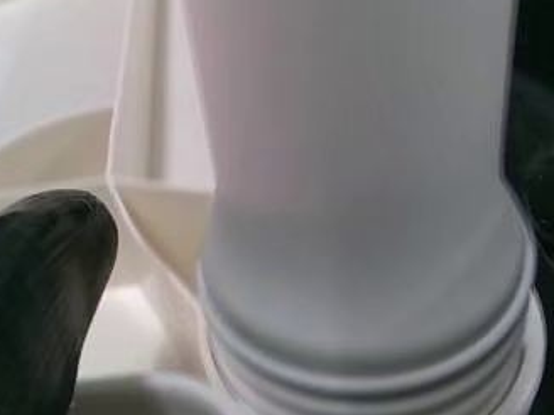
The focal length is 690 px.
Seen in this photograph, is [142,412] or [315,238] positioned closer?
[315,238]

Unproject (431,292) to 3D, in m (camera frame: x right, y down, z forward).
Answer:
(0.017, 0.009, 0.076)

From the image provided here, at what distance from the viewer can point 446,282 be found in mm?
76

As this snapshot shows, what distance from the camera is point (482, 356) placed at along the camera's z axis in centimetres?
7.9

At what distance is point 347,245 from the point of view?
0.07 m

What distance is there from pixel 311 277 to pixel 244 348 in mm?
13

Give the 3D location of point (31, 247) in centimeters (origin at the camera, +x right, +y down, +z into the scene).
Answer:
(-2.8, 0.4, 7.7)

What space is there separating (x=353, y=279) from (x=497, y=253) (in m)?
0.02

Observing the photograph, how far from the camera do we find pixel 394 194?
0.231ft

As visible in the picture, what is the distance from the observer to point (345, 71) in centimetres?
6.0

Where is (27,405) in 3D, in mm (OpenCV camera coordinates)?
(-24, 19, 68)

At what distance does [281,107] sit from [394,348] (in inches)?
1.15

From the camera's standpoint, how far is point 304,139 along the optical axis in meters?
0.07

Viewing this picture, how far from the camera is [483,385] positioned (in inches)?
3.14

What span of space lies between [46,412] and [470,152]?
51mm

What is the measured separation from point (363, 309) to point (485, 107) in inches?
0.98

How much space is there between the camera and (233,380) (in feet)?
0.29

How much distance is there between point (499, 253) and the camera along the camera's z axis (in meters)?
0.08

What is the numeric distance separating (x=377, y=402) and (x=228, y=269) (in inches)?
0.87
